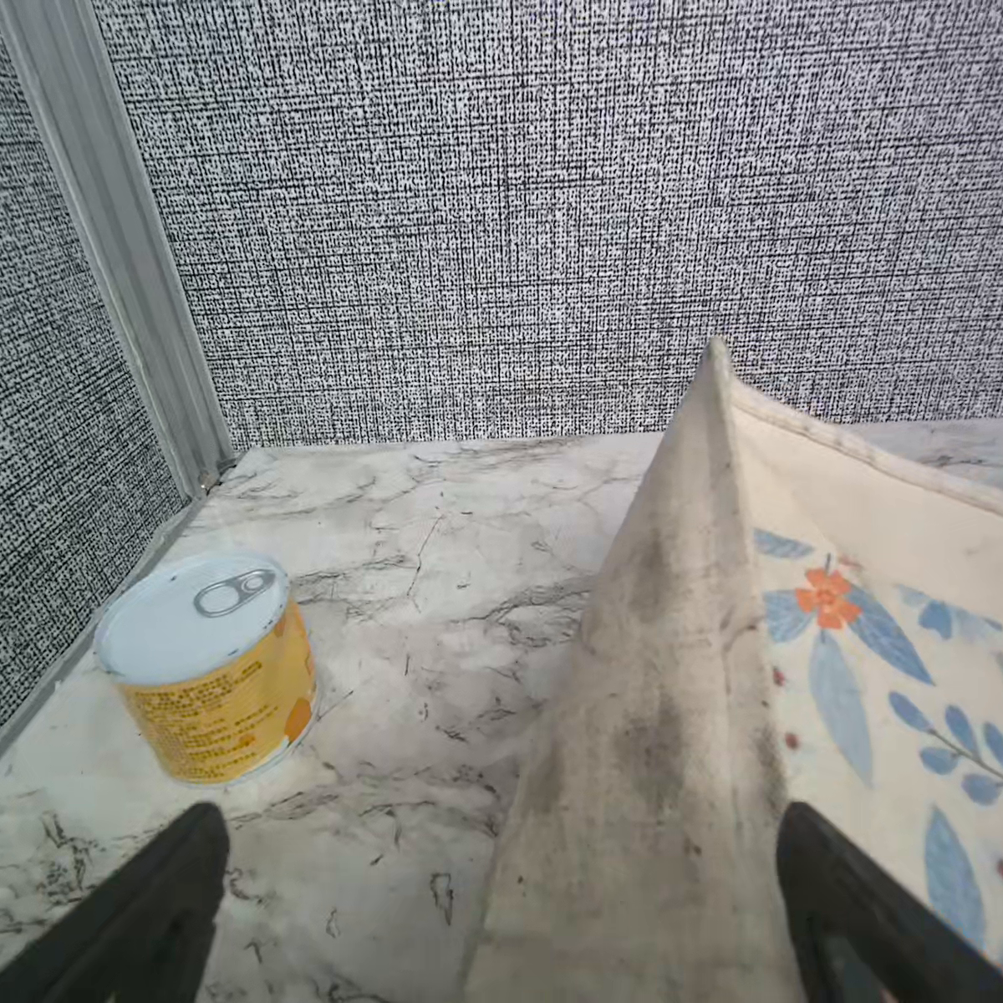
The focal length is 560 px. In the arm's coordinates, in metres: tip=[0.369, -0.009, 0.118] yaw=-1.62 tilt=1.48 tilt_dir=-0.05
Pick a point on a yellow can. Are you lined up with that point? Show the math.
Yellow can: at (210, 669)
Where the gripper would land if lowered vertically: (498, 944)
Error right in the picture ≈ -0.104 m
Error up in the picture ≈ 0.089 m
Picture right, in the arm's axes = (cos(yaw), sin(yaw)) = (cos(-1.62), sin(-1.62)) = (-0.049, -0.999)
Picture up, in the arm's axes = (-sin(yaw), cos(yaw)) = (0.999, -0.049)
Move = error right * picture right + error up * picture up = -0.104 * (-0.049, -0.999) + 0.089 * (0.999, -0.049) = (0.094, 0.100) m
Goal = tip + move = (0.369, -0.009) + (0.094, 0.100) = (0.463, 0.091) m
Distance to move = sqrt(0.094^2 + 0.100^2) = 0.137 m
Lined up (within 0.02 m)? 0.137 >= 0.02, so no
